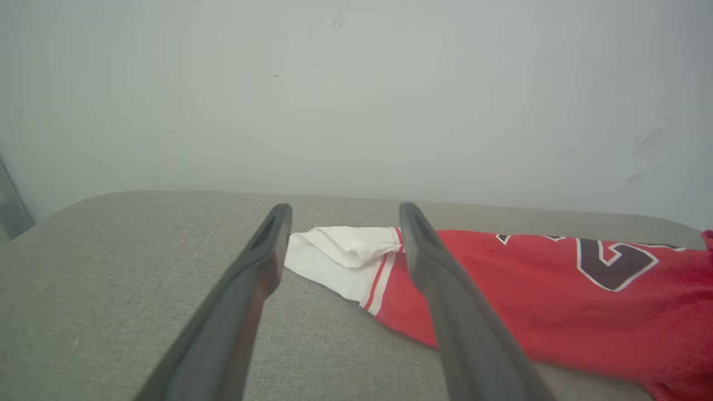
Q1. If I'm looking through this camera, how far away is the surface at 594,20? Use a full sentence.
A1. By my estimate, the surface at 594,20 is 471 mm from the camera.

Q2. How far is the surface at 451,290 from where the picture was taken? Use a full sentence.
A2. Along the camera's viewing axis, the surface at 451,290 is 69 mm out.

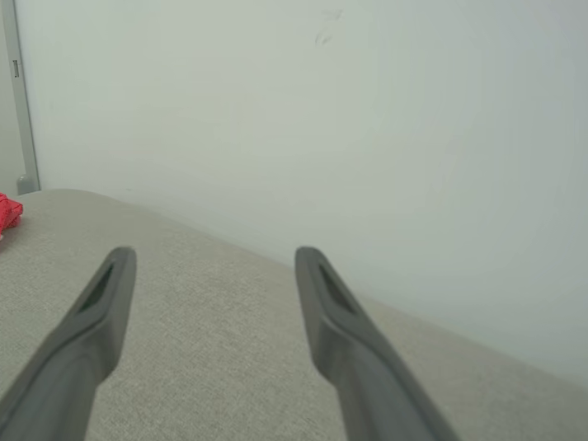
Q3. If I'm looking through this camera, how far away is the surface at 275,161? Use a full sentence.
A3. By my estimate, the surface at 275,161 is 632 mm from the camera.

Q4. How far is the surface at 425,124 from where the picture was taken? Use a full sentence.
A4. Along the camera's viewing axis, the surface at 425,124 is 530 mm out.

